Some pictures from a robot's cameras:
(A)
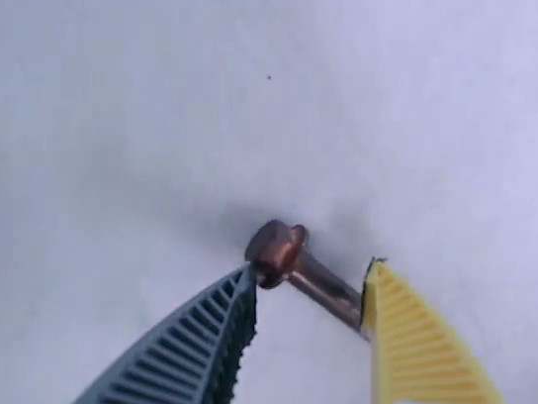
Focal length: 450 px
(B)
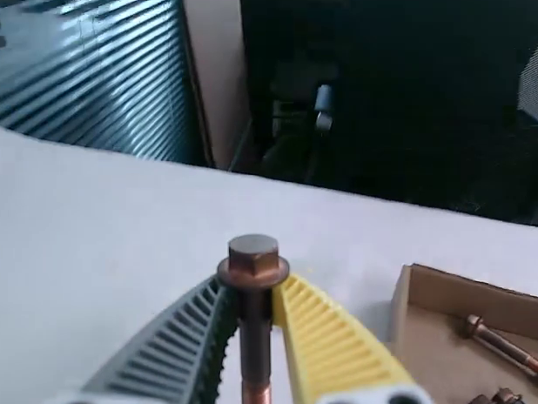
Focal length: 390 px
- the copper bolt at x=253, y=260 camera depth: 0.116 m.
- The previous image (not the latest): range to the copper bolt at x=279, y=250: 0.123 m.
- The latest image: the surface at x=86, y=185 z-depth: 0.456 m.
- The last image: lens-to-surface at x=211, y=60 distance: 1.521 m.
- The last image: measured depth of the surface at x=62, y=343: 0.295 m.
